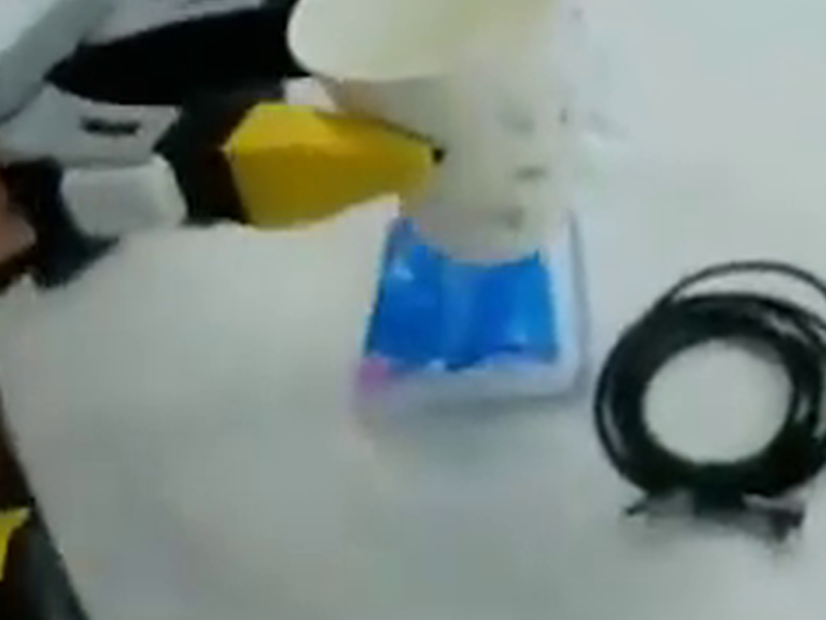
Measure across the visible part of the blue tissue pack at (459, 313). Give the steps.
True size ≈ 10.6 cm
Edges: (372, 313), (586, 313)
Apparent size = 586 - 372 = 214 px
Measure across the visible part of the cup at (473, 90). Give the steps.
True size ≈ 5.5 cm
Edges: (336, 104), (566, 81)
Apparent size = sqrt((566 - 336)^2 + (104 - 81)^2) = 231 px
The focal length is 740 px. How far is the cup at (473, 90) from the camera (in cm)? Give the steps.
Depth = focal length * true size / apparent size = 740 * 5.5 / 231 = 17.6 cm
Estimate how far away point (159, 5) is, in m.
0.234
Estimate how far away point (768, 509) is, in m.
0.226
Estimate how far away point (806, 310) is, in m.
0.291
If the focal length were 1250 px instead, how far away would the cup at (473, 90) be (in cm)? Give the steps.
Depth = focal length * true size / apparent size = 1250 * 5.5 / 231 = 29.8 cm
